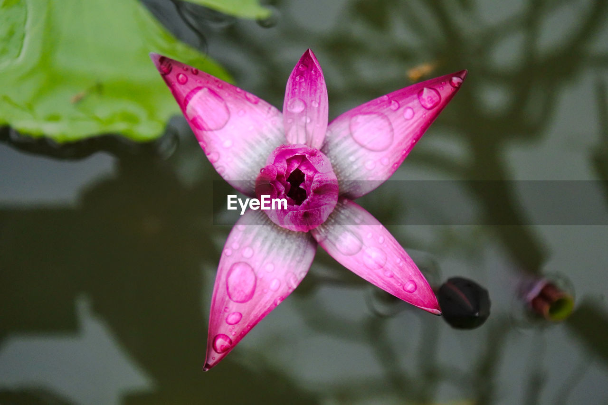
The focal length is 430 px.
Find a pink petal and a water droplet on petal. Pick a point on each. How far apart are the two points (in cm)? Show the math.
Pink petal: pixel (253, 279), depth ≈ 14.5 cm
Water droplet on petal: pixel (206, 109), depth ≈ 14.7 cm
Gap across the image ≈ 6.0 cm
Depth gap = 14.7 − 14.5 = 0.2 cm
Total distance = √(gap across the image² + depth gap²) = √(6.0² + 0.2²) = 6.0 cm
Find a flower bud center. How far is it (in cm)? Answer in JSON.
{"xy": [299, 186], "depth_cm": 13.8}
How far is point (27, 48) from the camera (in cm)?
20.5
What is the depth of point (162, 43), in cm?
21.8
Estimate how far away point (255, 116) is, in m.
0.154
